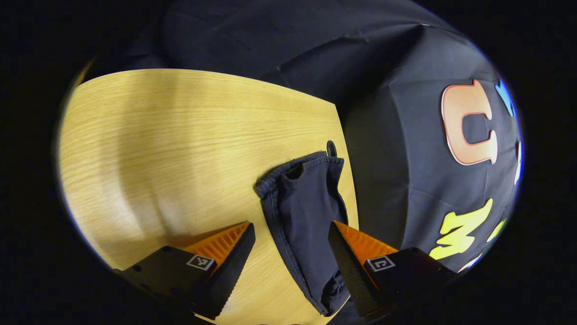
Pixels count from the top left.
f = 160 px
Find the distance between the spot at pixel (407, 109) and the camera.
About 302 mm
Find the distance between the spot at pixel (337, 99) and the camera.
About 430 mm
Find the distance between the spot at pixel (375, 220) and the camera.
About 439 mm
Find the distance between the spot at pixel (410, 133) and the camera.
About 316 mm
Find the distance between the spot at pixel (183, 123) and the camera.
About 113 mm
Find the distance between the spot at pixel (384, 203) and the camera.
About 405 mm
